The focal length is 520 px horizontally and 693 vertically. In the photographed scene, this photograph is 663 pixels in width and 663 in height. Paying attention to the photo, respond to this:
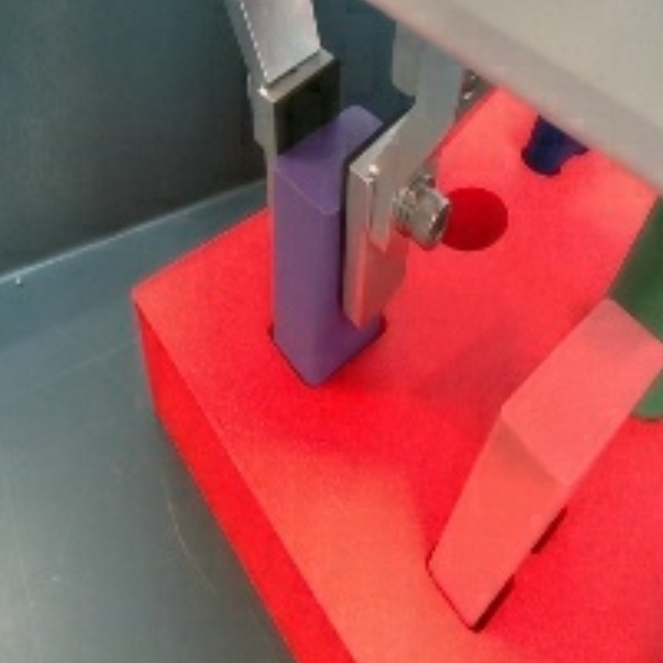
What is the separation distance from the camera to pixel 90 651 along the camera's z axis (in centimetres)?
15.6

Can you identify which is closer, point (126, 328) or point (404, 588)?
point (404, 588)

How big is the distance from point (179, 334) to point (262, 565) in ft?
0.20

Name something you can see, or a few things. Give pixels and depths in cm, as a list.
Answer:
- red block (545,463): 9.8 cm

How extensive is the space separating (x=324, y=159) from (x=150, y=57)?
5.73 inches

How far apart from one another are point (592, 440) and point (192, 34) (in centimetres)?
21.9

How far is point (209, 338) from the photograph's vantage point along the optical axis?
6.38 inches

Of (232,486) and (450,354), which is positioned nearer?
(232,486)

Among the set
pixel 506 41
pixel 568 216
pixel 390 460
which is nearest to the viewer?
pixel 506 41

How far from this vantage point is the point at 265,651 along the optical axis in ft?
0.53

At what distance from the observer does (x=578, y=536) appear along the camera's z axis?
0.14 metres

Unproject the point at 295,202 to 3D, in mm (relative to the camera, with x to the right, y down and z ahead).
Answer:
(-9, -24, 128)

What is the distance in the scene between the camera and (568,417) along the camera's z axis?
0.10 metres

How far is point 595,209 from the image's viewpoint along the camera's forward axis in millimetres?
222

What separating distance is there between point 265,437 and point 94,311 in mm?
119

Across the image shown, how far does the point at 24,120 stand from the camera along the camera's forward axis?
0.707 ft

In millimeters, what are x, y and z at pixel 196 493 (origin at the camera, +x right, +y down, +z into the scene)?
(-50, 45, 188)

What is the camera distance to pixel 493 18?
72 mm
